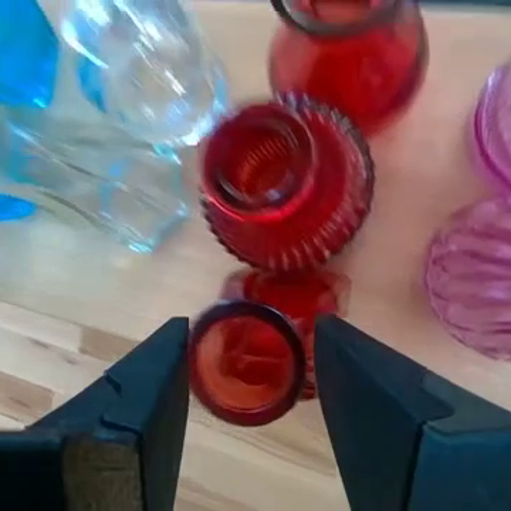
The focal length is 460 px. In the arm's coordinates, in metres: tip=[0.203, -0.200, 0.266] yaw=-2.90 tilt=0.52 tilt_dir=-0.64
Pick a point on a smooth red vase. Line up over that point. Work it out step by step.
Smooth red vase: at (251, 332)
Going straight down, the gripper lands at: (272, 323)
Offset right in the image: about -0.007 m
Offset up in the image: about -0.003 m
Image right, in the arm's axes = (cos(yaw), sin(yaw)) = (cos(-2.90), sin(-2.90)) = (-0.971, -0.239)
Image up, in the arm's axes = (-sin(yaw), cos(yaw)) = (0.239, -0.971)
Move = offset right * image right + offset up * image up = -0.007 * (-0.971, -0.239) + (-0.003) * (0.239, -0.971) = (0.006, 0.005) m
New position = tip + move = (0.203, -0.200) + (0.006, 0.005) = (0.209, -0.195) m
Distance to move = sqrt(0.006^2 + 0.005^2) = 0.008 m
Lined up before the move (within 0.02 m)? 0.008 < 0.02, so yes
